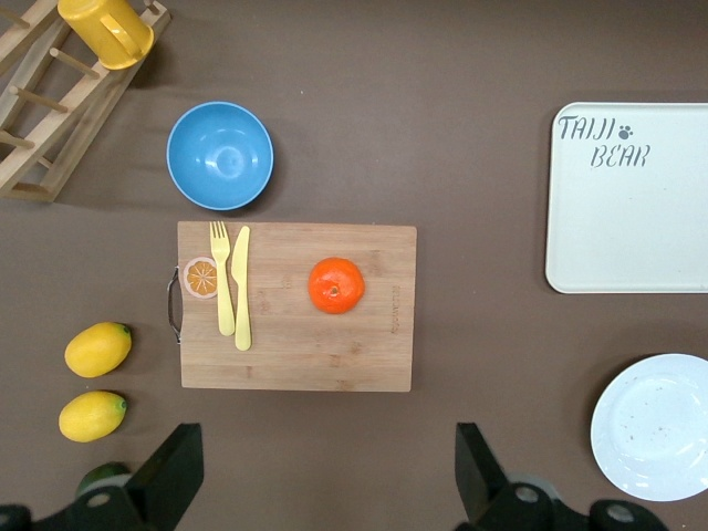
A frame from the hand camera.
the orange @ [335, 284] measured width: 3 in
the white plate @ [653, 426] camera distance: 25 in
